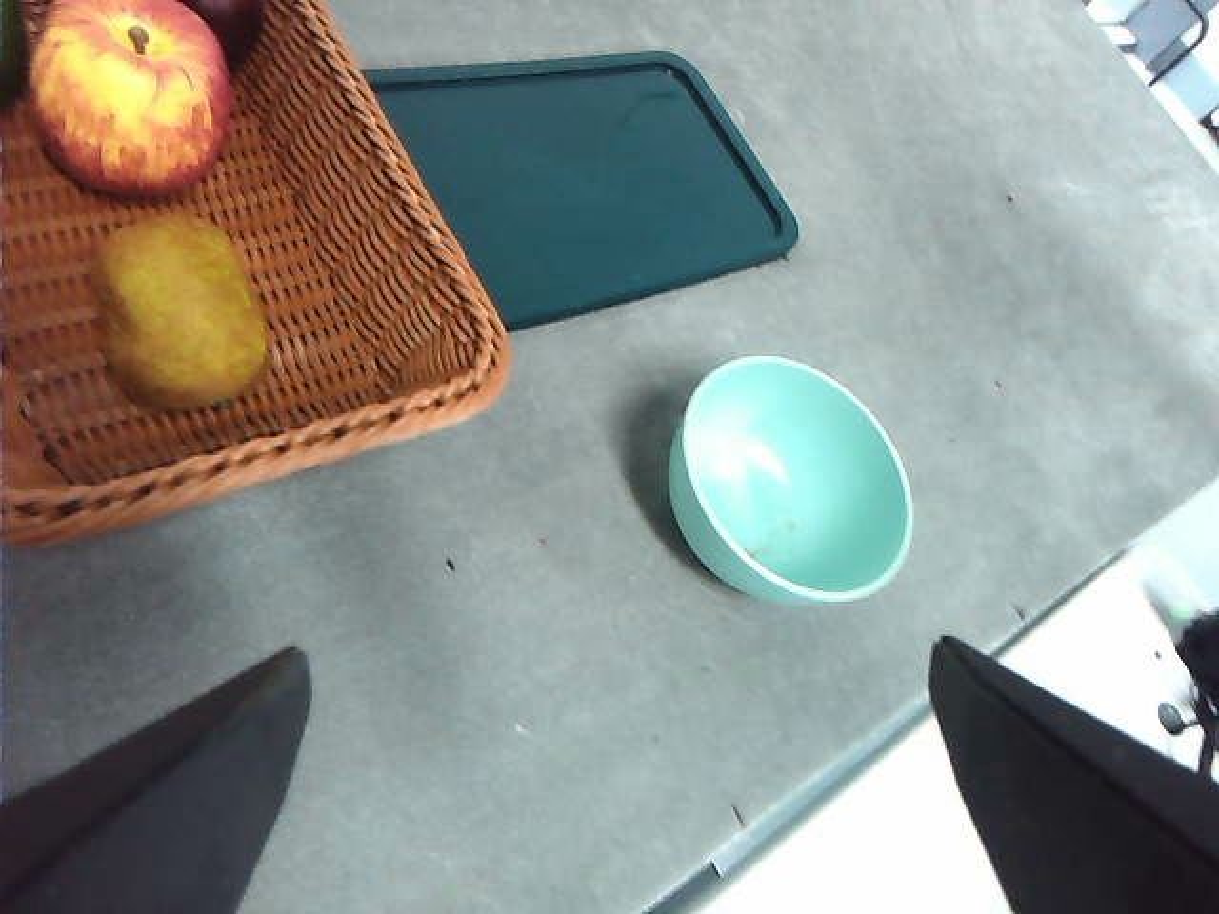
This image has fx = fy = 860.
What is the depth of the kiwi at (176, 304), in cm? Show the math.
True size ~ 6.8 cm
Endpoints: (155, 218), (202, 406)
Size in pixels = sqrt((202 - 155)**2 + (406 - 218)**2) = 194 px
Distance from the camera = focal length * true size / size in pixels = 860 * 6.8 / 194 = 30.1 cm
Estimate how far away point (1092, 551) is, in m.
0.534
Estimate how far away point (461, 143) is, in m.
0.468
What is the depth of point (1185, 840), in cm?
7.3
